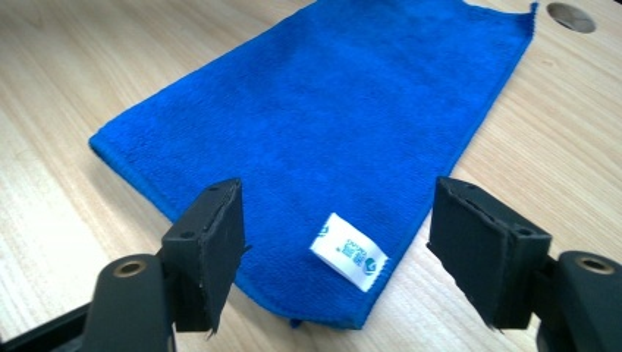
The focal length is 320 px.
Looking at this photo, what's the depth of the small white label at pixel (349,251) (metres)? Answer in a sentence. The small white label at pixel (349,251) lies at roughly 0.142 metres from the camera.
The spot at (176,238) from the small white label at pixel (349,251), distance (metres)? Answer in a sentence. The actual distance between the spot at (176,238) and the small white label at pixel (349,251) is close to 0.092 metres.
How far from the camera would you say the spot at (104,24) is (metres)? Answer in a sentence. The distance between the camera and the spot at (104,24) comes out to 0.215 metres.
